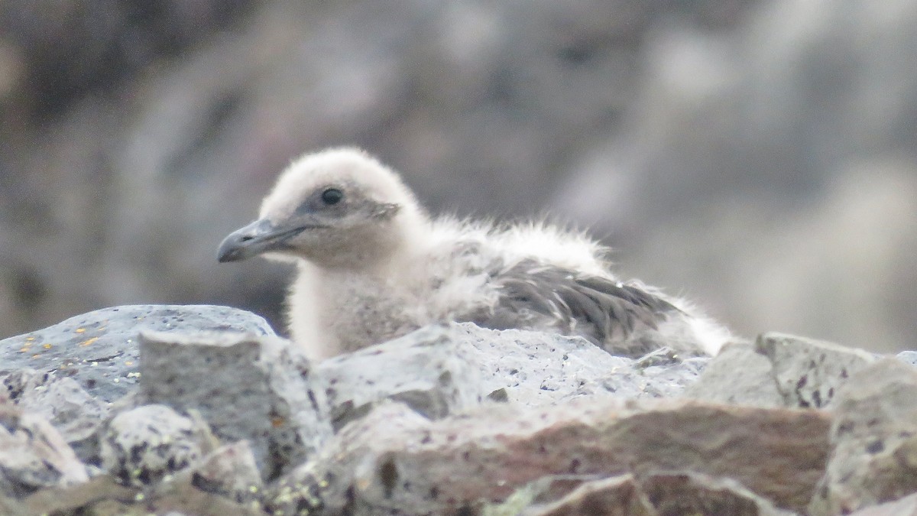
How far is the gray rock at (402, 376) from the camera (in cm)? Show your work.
Edges: (328, 407), (475, 358)
Physical size ≈ 7.5 cm
Apparent size = √((475 - 328)² + (407 - 358)²) = 155 px
Focal length ≈ 14700 px
Depth = focal length · physical size / apparent size = 14700 · 7.5 / 155 = 711.3 cm
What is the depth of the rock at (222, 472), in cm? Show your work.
Edges: (190, 482), (263, 482)
Physical size ≈ 3.3 cm
Apparent size = 263 - 190 = 73 px
Depth = focal length · physical size / apparent size = 14700 · 3.3 / 73 = 664.5 cm
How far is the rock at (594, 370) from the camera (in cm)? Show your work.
Edges: (448, 330), (705, 367)
Physical size ≈ 12.9 cm
Apparent size = √((705 - 448)² + (367 - 330)²) = 260 px
Depth = focal length · physical size / apparent size = 14700 · 12.9 / 260 = 729.3 cm
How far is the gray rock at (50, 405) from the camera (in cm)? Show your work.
Edges: (0, 372), (98, 454)
Physical size ≈ 6.3 cm
Apparent size = √((98 - 0)² + (454 - 372)²) = 128 px
Depth = focal length · physical size / apparent size = 14700 · 6.3 / 128 = 723.5 cm
